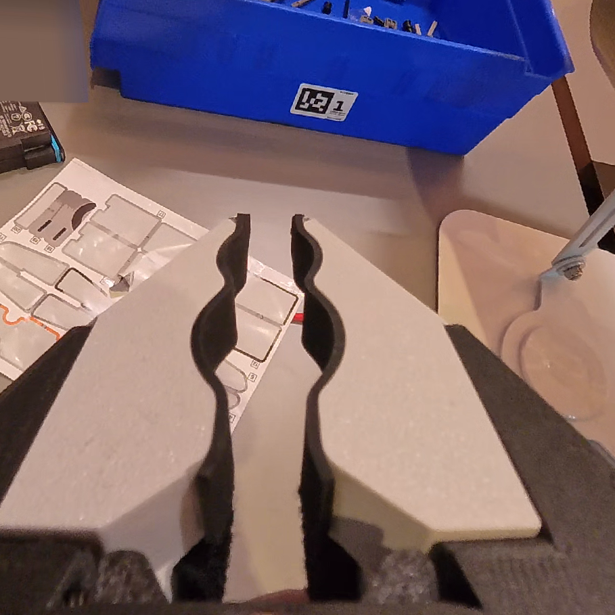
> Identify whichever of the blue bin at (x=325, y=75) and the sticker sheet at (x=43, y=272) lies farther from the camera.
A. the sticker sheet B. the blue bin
B.
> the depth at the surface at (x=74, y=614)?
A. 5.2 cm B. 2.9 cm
A.
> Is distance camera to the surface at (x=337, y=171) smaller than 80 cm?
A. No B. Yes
B.
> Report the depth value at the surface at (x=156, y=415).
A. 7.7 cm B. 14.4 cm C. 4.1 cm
A.
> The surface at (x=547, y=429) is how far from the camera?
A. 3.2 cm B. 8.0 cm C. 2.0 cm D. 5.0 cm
B.
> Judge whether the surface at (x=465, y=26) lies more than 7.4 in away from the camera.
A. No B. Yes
B.
